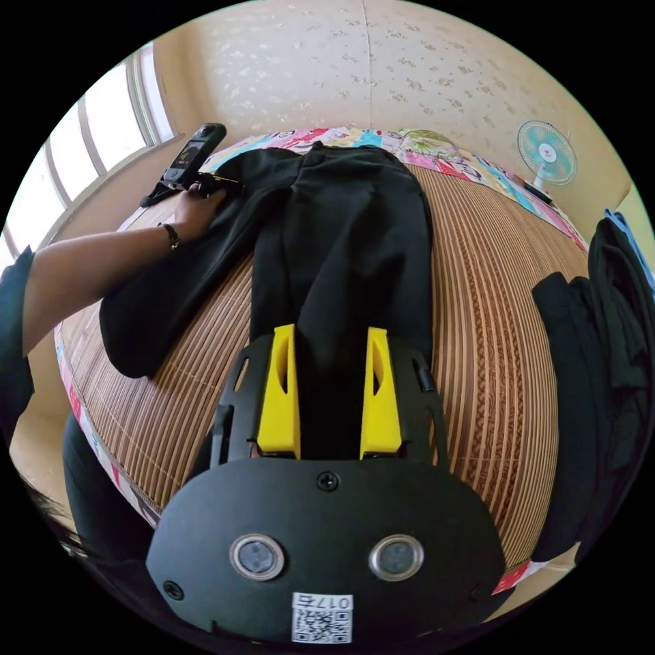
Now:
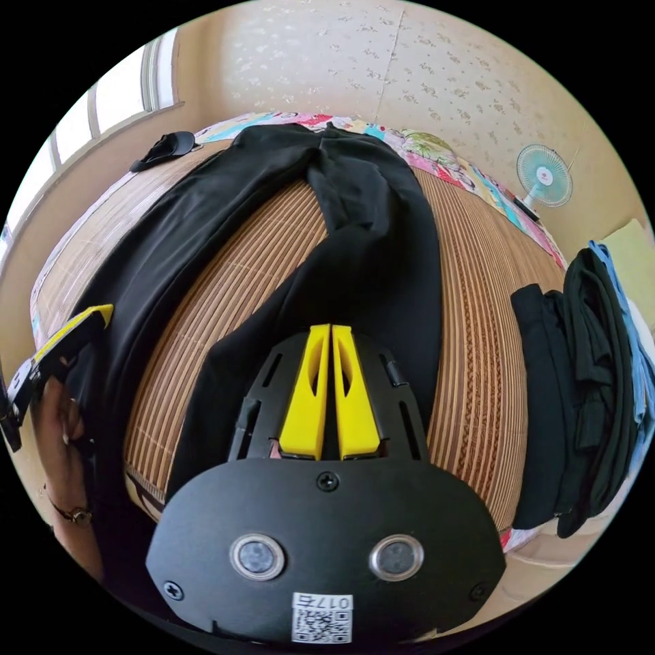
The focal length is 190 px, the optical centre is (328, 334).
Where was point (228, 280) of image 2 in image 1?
[218, 313]
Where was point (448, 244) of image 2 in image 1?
[453, 243]
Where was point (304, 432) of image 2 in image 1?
moved
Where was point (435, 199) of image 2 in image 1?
[437, 196]
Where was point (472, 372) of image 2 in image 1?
[484, 392]
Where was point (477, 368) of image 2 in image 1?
[491, 387]
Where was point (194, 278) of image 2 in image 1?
[190, 313]
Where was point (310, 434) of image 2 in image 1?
moved
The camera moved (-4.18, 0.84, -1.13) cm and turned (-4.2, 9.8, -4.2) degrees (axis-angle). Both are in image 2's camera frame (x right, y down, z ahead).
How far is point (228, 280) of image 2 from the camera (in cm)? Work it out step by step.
Same point in image 1: (218, 313)
Lens distortion: too large to triangulate
Depth ≈ 16.0 cm
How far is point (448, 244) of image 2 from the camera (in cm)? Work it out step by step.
Same point in image 1: (453, 243)
Lens distortion: too large to triangulate
Depth ≈ 24.1 cm
